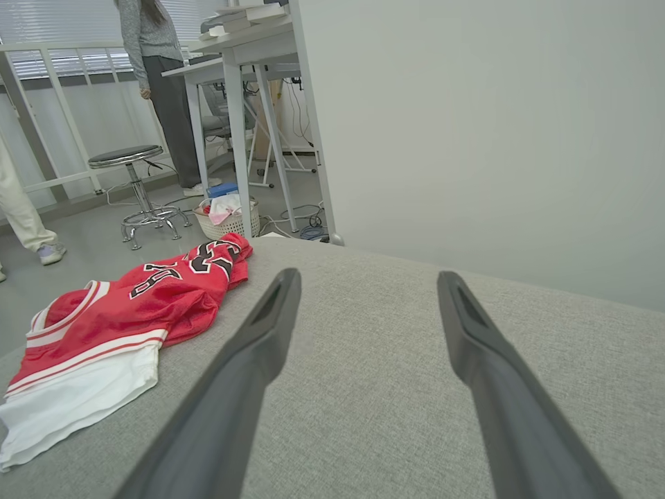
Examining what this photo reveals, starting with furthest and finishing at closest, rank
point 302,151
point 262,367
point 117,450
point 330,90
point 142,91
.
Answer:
point 302,151
point 142,91
point 330,90
point 117,450
point 262,367

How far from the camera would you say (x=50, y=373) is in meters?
0.355

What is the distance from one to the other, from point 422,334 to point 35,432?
34.3cm

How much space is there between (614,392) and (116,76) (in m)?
3.366

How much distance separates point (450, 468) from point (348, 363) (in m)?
0.114

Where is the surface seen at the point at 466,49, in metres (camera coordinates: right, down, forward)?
(0.206, -0.308, 0.503)

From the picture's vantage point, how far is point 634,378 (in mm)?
229

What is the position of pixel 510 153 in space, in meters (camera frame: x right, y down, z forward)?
(0.285, -0.154, 0.523)

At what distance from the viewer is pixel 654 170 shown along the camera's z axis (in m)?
0.410

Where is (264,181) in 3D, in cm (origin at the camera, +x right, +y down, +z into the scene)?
(-47.8, -48.8, 247.4)

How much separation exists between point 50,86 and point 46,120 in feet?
0.762

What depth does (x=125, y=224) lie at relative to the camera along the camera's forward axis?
1.806 metres

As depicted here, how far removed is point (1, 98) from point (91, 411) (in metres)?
3.000

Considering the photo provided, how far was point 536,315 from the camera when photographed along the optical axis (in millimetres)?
313

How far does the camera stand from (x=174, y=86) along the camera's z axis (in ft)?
7.025

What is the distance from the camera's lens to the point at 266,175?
2.522 m

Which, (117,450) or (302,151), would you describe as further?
(302,151)

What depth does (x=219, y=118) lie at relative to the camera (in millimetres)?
2671

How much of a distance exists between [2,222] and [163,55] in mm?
1565

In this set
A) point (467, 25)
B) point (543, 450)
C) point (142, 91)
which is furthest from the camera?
point (142, 91)

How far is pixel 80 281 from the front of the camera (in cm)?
151.6

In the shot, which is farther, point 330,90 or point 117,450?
point 330,90

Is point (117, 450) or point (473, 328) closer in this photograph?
point (473, 328)
